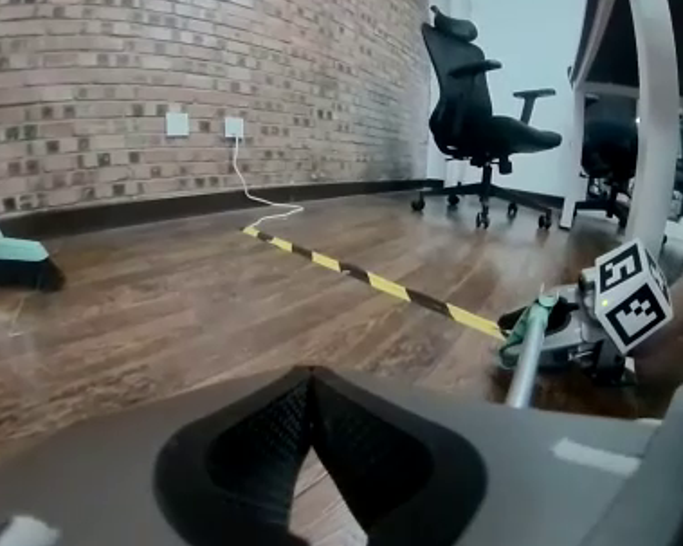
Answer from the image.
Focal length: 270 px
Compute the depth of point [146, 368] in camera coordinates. Approximately 27.7 cm.
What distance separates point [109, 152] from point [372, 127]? I'd say 156.7 cm.
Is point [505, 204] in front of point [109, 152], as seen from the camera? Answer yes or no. no
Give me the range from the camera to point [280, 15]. Maybe 94.5 cm.
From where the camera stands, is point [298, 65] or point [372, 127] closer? Point [298, 65], by the look of it.
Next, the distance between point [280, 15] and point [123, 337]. Somewhere around 148.7 cm.
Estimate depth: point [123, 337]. Somewhere near 31.4 cm.
